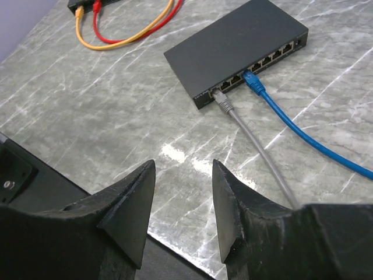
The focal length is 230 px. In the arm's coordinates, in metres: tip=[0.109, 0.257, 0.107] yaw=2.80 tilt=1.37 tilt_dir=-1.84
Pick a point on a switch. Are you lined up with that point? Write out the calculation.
Switch: at (234, 47)
Spot straight below the gripper: (219, 200)
Gap right in the picture ~ 0.035 m
Gap up in the picture ~ 0.183 m
Picture right, in the arm's axes = (cos(yaw), sin(yaw)) = (cos(2.80), sin(2.80)) = (-0.942, 0.335)
Picture up, in the arm's axes = (-sin(yaw), cos(yaw)) = (-0.335, -0.942)
Move = gap right * picture right + gap up * picture up = 0.035 * (-0.942, 0.335) + 0.183 * (-0.335, -0.942) = (-0.094, -0.161) m
New position = tip + move = (0.109, 0.257) + (-0.094, -0.161) = (0.015, 0.096) m
Distance to move = sqrt((-0.094)**2 + (-0.161)**2) = 0.186 m
Lined up (within 0.02 m)? 0.186 >= 0.02, so no
